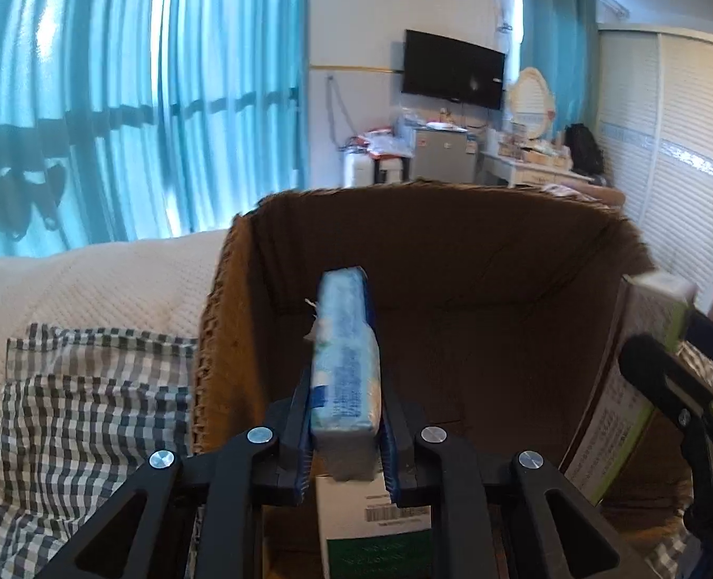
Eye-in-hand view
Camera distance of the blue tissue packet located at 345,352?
3.8 in.
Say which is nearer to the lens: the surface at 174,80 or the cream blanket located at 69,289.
The cream blanket located at 69,289.
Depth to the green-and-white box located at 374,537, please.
5.5 in.
